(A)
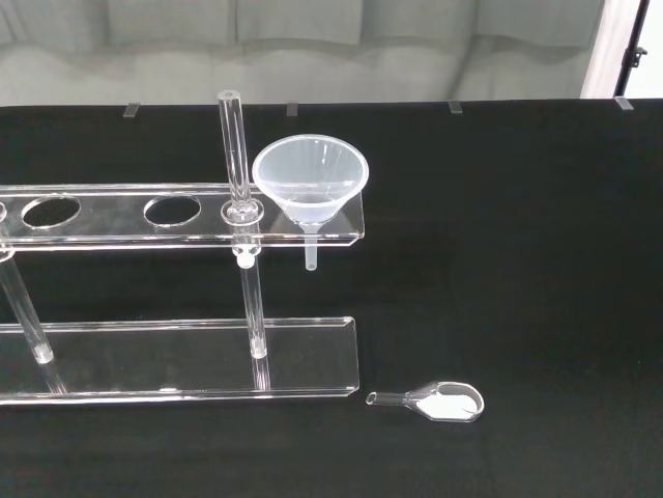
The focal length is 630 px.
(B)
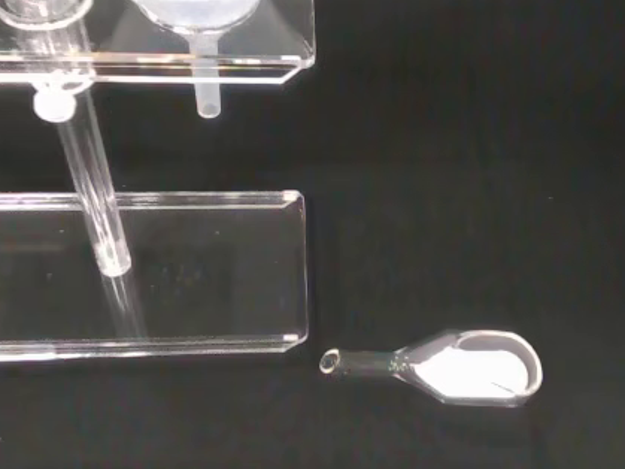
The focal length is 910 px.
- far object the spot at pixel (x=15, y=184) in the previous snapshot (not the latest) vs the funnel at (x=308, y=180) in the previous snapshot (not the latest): The spot at pixel (x=15, y=184) in the previous snapshot (not the latest).
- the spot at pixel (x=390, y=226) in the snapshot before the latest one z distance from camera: 81 cm.
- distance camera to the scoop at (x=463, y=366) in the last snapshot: 45 cm.
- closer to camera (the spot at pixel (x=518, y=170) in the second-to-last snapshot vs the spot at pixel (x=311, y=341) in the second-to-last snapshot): The spot at pixel (x=311, y=341) in the second-to-last snapshot.
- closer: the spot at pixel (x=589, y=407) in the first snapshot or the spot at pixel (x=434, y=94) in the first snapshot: The spot at pixel (x=589, y=407) in the first snapshot.
